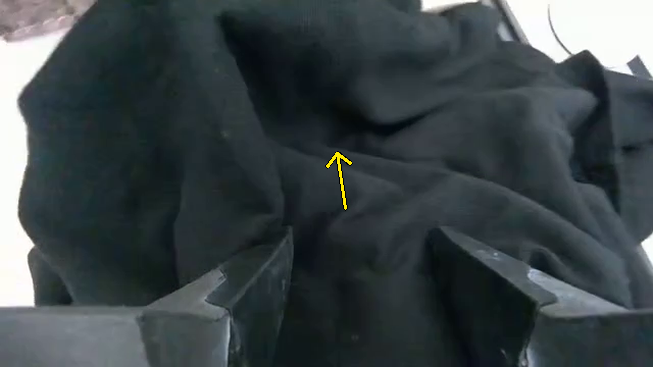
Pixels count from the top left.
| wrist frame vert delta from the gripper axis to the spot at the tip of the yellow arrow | up: 24 mm |
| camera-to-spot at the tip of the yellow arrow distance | 121 mm |
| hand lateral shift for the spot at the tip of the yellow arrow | left: 8 mm |
